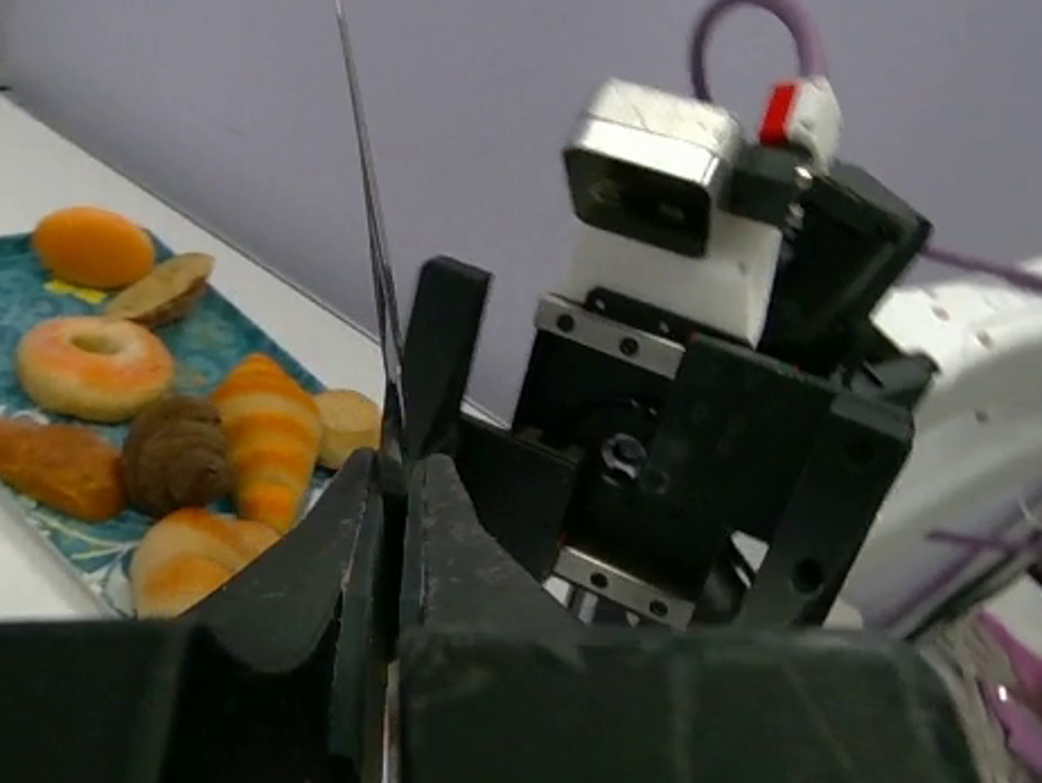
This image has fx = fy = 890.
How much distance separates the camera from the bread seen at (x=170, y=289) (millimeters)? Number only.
645

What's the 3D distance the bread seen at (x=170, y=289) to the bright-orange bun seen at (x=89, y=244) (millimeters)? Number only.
65

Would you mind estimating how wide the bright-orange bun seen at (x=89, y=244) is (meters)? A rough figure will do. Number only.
0.06

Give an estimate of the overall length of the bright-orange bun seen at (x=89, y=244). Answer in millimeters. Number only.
82

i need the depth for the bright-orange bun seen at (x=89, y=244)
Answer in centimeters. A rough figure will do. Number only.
64

